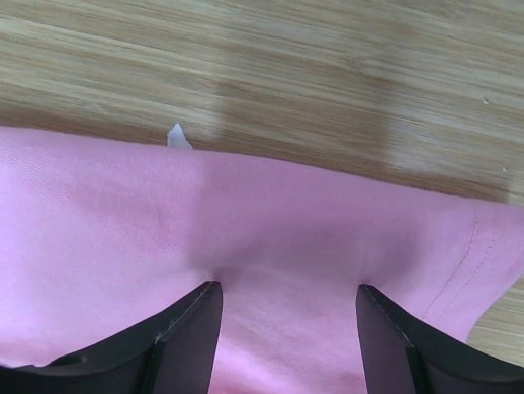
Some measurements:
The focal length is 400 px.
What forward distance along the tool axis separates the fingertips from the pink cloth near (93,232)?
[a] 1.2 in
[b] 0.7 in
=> [b]
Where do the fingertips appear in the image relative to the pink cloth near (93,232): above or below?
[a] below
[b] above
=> [a]
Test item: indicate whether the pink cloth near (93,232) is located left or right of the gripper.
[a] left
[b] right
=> [a]
